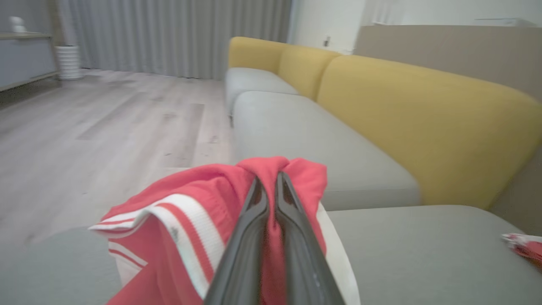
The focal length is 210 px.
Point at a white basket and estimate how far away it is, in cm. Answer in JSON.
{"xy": [66, 52], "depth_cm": 213.6}
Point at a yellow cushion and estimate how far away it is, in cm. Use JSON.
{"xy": [454, 124], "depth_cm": 65.0}
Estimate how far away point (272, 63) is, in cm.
257.6
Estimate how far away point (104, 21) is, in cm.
269.1
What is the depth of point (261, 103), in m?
1.175
